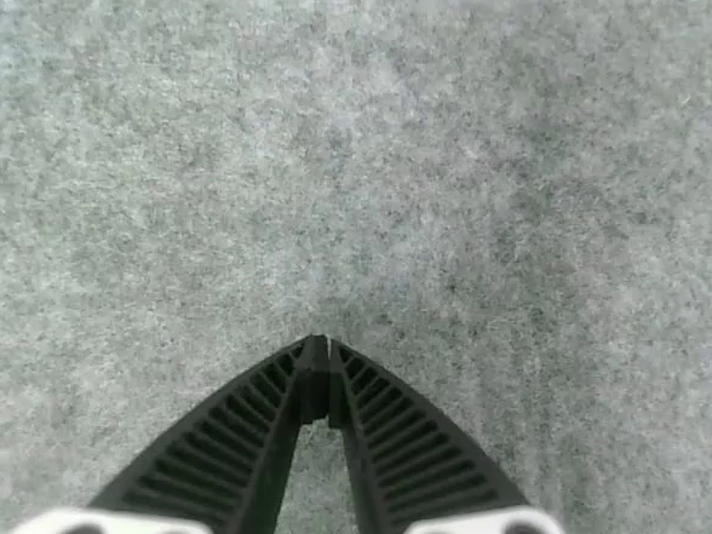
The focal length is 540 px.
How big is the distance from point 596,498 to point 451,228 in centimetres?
7.8

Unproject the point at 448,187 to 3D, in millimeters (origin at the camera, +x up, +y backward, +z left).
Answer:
(22, -149, -25)

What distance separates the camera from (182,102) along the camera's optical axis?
15.0 cm

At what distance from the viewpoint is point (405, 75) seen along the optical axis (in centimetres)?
15.3

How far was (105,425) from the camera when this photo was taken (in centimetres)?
13.8

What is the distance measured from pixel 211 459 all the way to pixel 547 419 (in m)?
0.091

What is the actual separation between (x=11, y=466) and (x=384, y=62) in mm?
142

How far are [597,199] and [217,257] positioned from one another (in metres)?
0.104

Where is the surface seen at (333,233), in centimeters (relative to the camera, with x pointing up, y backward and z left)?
(0.9, -14.6, 0.6)

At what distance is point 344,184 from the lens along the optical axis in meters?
0.148

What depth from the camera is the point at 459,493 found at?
0.081 meters

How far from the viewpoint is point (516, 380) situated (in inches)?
5.61

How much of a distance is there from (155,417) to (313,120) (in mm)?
88

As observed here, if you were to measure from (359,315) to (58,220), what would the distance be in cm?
8.2

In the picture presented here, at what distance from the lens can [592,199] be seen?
150 mm

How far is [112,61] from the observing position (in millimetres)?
151

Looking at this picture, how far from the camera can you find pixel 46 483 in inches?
5.34

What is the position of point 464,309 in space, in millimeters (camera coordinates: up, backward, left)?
(-11, -144, -29)
